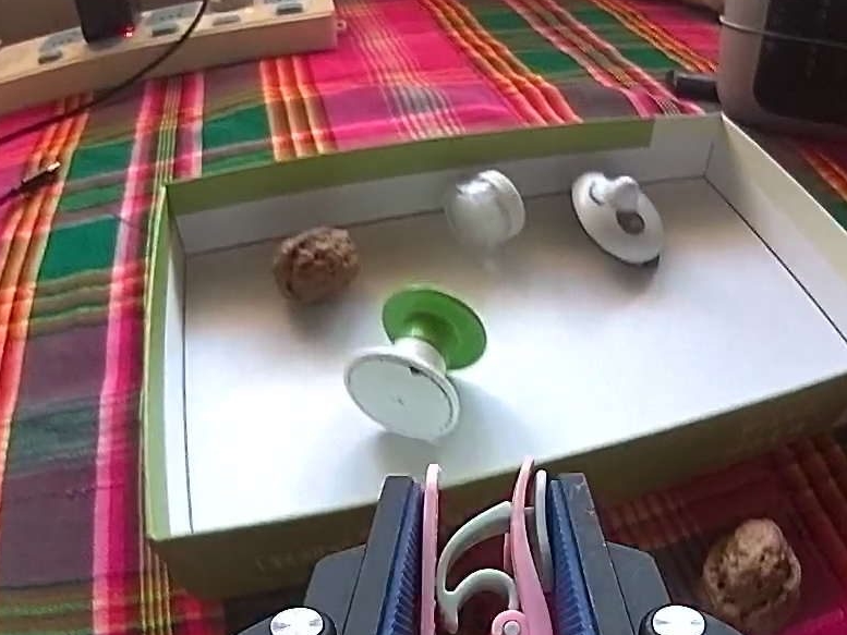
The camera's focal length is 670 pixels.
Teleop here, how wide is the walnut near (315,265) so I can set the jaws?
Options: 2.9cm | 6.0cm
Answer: 2.9cm
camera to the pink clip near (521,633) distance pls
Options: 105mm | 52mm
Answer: 105mm
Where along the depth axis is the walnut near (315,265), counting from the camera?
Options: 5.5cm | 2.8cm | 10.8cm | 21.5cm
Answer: 21.5cm
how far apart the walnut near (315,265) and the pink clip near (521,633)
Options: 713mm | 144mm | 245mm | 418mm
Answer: 144mm
